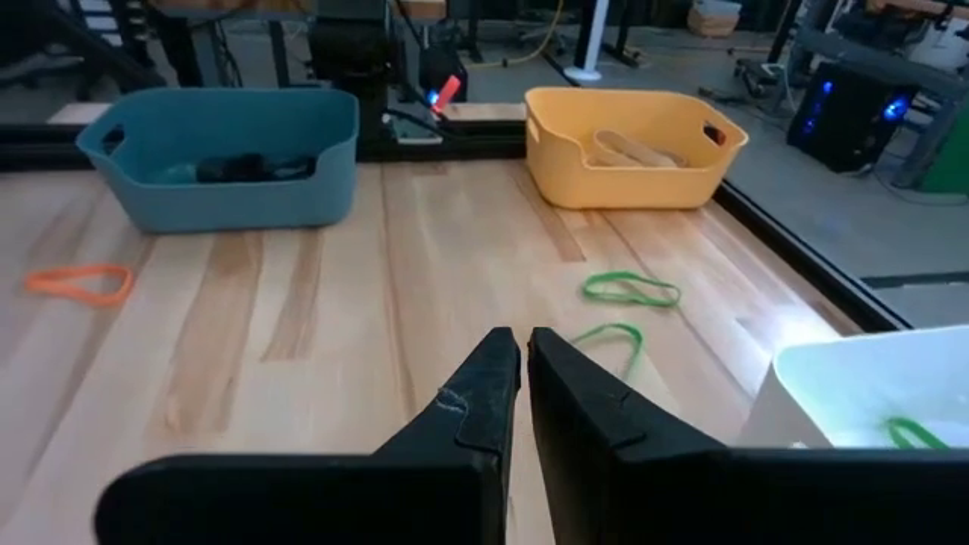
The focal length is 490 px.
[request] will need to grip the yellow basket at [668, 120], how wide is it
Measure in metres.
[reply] 0.202 metres
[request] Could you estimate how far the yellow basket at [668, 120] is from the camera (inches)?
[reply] 22.1 inches
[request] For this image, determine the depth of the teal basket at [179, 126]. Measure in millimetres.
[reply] 465 millimetres
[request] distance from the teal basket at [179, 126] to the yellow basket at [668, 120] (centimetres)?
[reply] 51.1 centimetres
